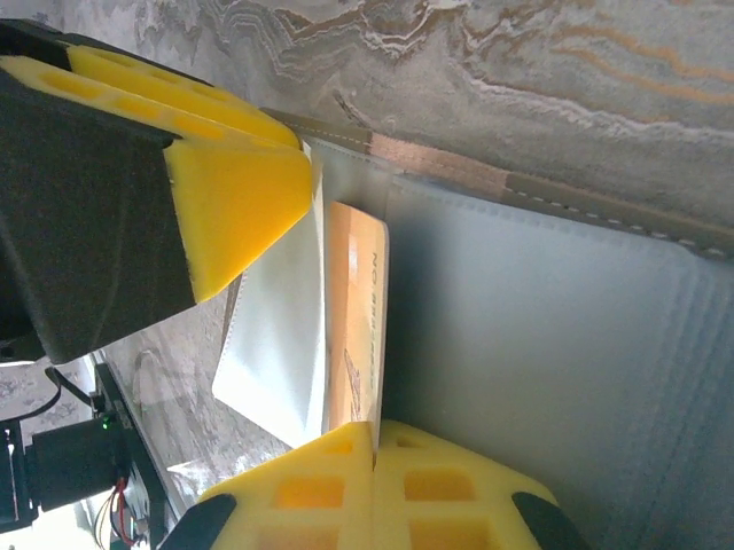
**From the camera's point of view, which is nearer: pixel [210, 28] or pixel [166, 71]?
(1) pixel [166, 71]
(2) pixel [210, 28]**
(1)

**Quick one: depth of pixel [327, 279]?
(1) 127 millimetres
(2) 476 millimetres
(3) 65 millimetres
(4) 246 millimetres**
(1)

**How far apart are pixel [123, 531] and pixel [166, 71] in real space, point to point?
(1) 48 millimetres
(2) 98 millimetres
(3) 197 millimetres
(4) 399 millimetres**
(4)

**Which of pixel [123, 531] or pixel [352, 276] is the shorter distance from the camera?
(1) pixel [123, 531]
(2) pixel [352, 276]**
(2)

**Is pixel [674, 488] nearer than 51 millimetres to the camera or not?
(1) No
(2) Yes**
(1)

